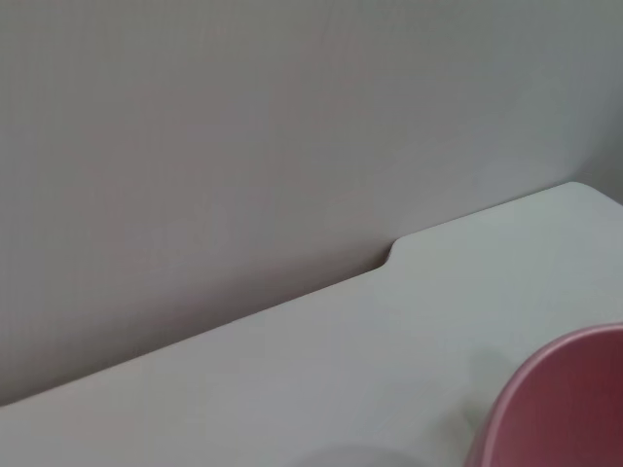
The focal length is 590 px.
How far is the grey wall at pixel x=242, y=127 from me, looking through this camera? Use a full sentence. Answer: From the lens, the grey wall at pixel x=242, y=127 is about 13.3 inches away.
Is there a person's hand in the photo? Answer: No, there is no hand in the photo.
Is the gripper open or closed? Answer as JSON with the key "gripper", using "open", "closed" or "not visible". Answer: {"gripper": "not visible"}
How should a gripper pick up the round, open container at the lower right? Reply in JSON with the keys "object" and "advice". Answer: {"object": "pink round container", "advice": "Grip it gently by the rim and keep it level in case there is something inside."}
Say the depth of the point at x=113, y=361. Use a full sentence. Answer: The z-distance from the camera to the point at x=113, y=361 is 15.2 inches.
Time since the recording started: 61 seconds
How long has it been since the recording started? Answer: It has been 61 seconds since the recording started.
i need the depth for the point at x=452, y=76
Use a full sentence. Answer: The distance between the lens and the point at x=452, y=76 is 17.5 inches.
